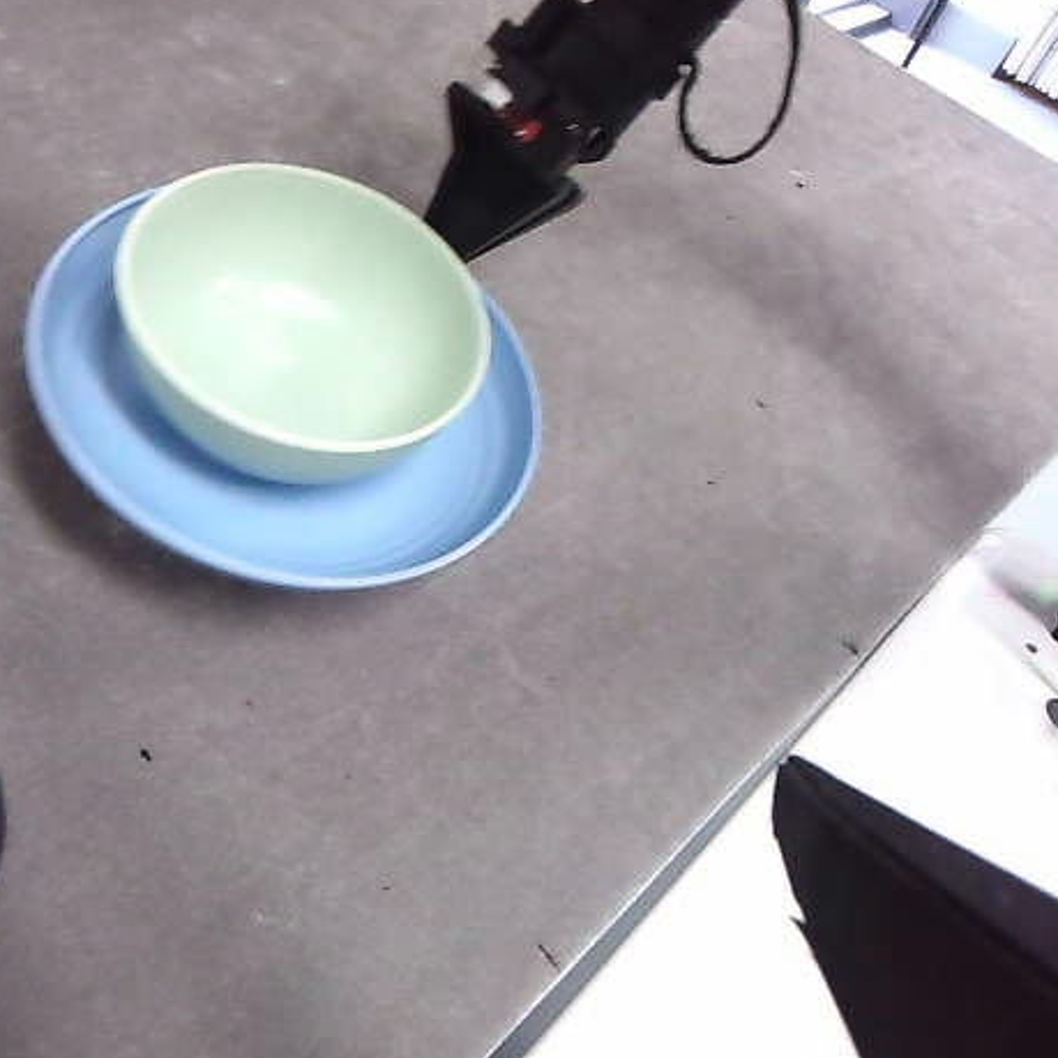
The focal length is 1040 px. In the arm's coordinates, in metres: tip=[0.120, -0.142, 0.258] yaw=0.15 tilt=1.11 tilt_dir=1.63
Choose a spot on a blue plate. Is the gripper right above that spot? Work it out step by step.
Blue plate: at (399, 501)
Spot straight below the gripper: below the picture
Offset right in the picture ≈ 0.038 m
Offset up in the picture ≈ 0.256 m
Picture right, in the arm's axes = (cos(yaw), sin(yaw)) = (cos(0.15), sin(0.15)) = (0.989, 0.149)
Picture up, in the arm's axes = (-sin(yaw), cos(yaw)) = (-0.149, 0.989)
Move = offset right × picture right + offset up × picture up = 0.038 × (0.989, 0.149) + 0.256 × (-0.149, 0.989) = (-0.001, 0.259) m
Target = tip + move = (0.120, -0.142) + (-0.001, 0.259) = (0.119, 0.117) m
Distance to move = √((-0.001)² + 0.259²) = 0.259 m
Lined up (within 0.02 m)? 0.259 ≥ 0.02, so no
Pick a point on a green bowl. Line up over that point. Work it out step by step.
Green bowl: at (303, 316)
Spot straight below the gripper: below the picture
Offset right in the picture ≈ -0.012 m
Offset up in the picture ≈ 0.335 m
Picture right, in the arm's axes = (cos(yaw), sin(yaw)) = (cos(0.15), sin(0.15)) = (0.989, 0.149)
Picture up, in the arm's axes = (-sin(yaw), cos(yaw)) = (-0.149, 0.989)
Move = offset right × picture right + offset up × picture up = -0.012 × (0.989, 0.149) + 0.335 × (-0.149, 0.989) = (-0.062, 0.330) m
Target = tip + move = (0.120, -0.142) + (-0.062, 0.330) = (0.058, 0.188) m
Distance to move = √((-0.062)² + 0.330²) = 0.336 m
Lined up before moving (within 0.02 m)? 0.336 ≥ 0.02, so no
